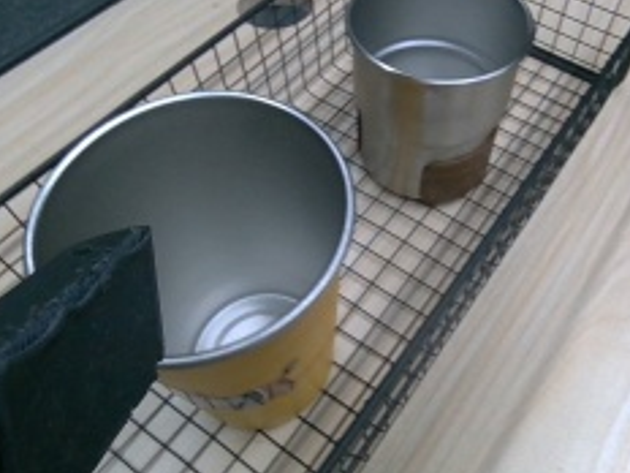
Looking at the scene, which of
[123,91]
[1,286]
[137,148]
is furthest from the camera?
[123,91]

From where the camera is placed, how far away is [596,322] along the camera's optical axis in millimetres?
249

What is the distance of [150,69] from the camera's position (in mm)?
359

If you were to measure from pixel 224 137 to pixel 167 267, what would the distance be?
0.212 ft

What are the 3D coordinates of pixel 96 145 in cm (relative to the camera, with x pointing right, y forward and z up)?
(-6.2, 17.5, 2.6)

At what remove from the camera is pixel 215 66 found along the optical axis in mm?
357

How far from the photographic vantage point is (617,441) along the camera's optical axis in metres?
0.222

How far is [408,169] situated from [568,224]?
8.6cm

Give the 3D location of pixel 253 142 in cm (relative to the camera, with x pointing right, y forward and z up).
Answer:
(-1.9, 19.3, 3.1)

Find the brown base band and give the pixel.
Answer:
[457,178]

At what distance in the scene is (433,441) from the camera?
23.0 cm

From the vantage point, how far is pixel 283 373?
174 mm

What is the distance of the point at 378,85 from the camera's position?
231mm

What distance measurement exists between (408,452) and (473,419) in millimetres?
29

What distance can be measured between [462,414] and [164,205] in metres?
0.140

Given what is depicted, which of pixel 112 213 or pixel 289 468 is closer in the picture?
pixel 112 213

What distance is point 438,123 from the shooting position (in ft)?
0.769

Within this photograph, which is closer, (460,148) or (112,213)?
(112,213)
